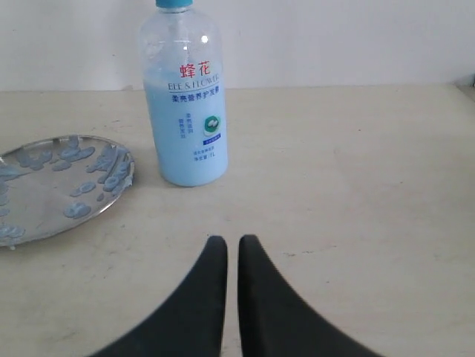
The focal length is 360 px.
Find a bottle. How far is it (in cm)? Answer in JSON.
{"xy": [179, 39], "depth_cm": 34.8}
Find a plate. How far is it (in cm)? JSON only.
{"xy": [60, 181], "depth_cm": 45.6}
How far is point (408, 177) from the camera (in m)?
0.439
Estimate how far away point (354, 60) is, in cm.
64.9
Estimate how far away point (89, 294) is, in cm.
31.9
